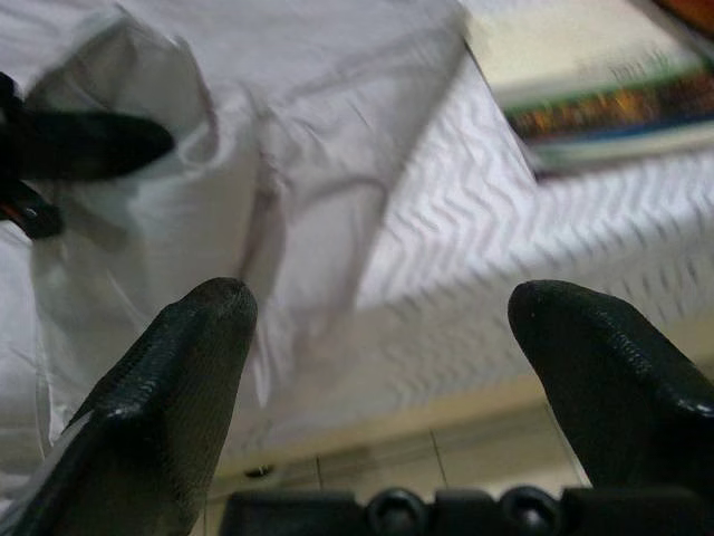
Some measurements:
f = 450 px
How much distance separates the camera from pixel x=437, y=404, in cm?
About 54.6 cm from the camera.
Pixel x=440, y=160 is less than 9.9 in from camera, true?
No
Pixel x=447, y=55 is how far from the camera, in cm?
About 50.7 cm from the camera.
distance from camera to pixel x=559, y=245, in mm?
Its depth is about 386 mm.
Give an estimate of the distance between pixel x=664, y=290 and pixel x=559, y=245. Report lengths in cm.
Straight line: 17.4 cm.
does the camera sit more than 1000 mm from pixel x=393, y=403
No
